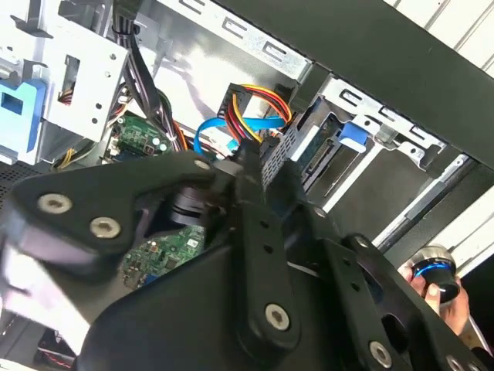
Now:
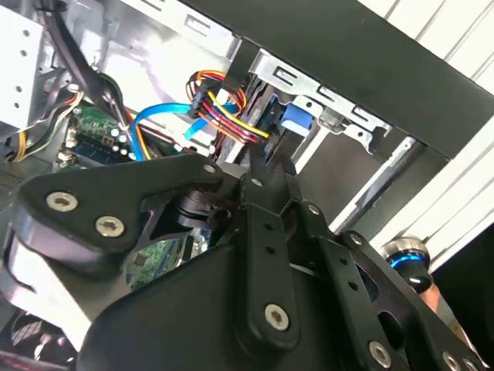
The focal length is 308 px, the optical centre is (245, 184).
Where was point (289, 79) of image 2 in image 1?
[354, 100]
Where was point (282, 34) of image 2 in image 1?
[353, 60]
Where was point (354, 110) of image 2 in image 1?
[412, 129]
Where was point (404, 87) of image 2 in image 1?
[463, 109]
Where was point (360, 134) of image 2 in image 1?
[412, 150]
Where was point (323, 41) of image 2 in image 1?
[391, 67]
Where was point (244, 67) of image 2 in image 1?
[312, 89]
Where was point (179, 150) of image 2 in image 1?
[221, 159]
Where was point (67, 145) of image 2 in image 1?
[111, 153]
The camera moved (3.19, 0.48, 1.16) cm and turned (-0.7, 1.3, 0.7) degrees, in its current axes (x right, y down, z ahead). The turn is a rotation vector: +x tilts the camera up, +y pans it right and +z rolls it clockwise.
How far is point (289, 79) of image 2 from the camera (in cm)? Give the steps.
Same point in image 1: (354, 100)
Lens distortion: small
With the camera's turn undone = (354, 100) rotated by (0.7, -1.3, -0.7) degrees = (346, 95)
Parallax in x = 346 - 289 = 57 px
Pixels from centre = 346 - 245 = 101 px
Depth = (focal length * move right - pixels from centre * move ahead) / parallax = (308 * 3.19 - 101 * 1.16) / 57 = (982.52 - 117.16) / 57 = 865.36 / 57 = 15.2 cm
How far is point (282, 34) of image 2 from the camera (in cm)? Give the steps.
Same point in image 1: (353, 60)
Lens distortion: small
With the camera's turn undone = (353, 60) rotated by (0.7, -1.3, -0.7) degrees = (344, 55)
Parallax in x = 344 - 282 = 62 px
Pixels from centre = 344 - 245 = 99 px
Depth = (focal length * move right - pixels from centre * move ahead) / parallax = (308 * 3.19 - 99 * 1.16) / 62 = (982.52 - 114.84) / 62 = 867.68 / 62 = 14.0 cm
